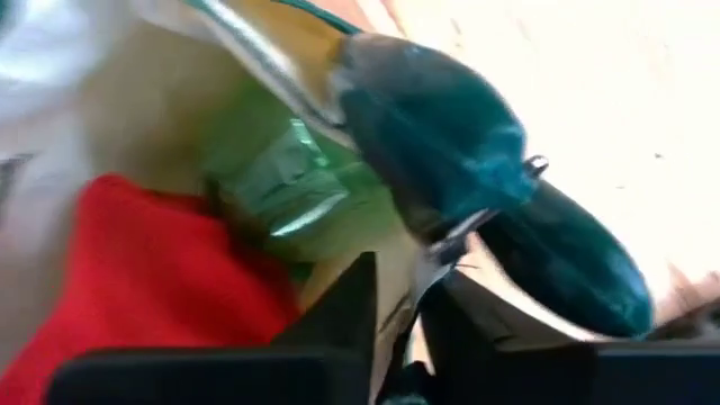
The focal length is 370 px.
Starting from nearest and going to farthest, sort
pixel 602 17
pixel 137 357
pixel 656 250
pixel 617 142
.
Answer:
pixel 137 357 < pixel 602 17 < pixel 617 142 < pixel 656 250

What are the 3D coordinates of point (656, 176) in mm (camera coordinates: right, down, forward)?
(170, -16, 212)

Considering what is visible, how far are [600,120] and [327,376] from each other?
0.729 feet

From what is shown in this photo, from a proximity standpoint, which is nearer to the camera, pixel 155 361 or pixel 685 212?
pixel 155 361

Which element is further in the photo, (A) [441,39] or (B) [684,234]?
(B) [684,234]

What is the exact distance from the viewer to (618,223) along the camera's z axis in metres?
0.223

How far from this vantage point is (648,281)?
238 millimetres

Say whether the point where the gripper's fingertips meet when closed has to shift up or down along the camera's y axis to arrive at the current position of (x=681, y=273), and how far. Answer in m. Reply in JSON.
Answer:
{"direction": "down", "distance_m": 0.028}

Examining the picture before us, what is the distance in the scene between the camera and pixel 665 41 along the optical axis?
0.610ft

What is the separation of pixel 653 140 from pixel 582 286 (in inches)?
8.15

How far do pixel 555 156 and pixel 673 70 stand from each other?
0.071 metres

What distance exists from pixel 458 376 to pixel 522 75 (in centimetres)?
17.2

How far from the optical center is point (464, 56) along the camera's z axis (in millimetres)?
190

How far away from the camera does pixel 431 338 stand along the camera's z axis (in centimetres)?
8.7

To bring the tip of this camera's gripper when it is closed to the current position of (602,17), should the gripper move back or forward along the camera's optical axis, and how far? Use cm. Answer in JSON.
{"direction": "forward", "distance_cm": 7.3}

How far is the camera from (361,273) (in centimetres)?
8.8

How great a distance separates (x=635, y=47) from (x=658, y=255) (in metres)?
0.131

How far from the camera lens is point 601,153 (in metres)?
0.208

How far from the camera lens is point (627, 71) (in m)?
0.191

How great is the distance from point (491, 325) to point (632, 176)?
0.205 meters

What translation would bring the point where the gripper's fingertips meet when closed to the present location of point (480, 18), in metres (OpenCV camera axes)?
(0.047, -0.112, 0.075)

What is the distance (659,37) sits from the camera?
185 mm

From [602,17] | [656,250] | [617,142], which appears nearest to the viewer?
[602,17]

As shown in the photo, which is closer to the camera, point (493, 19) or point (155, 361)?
point (155, 361)

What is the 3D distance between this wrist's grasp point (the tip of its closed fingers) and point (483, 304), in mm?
40

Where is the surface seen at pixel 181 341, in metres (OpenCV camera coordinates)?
(-0.059, 0.044, 0.115)

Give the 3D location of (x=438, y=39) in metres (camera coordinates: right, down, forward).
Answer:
(0.037, -0.084, 0.188)
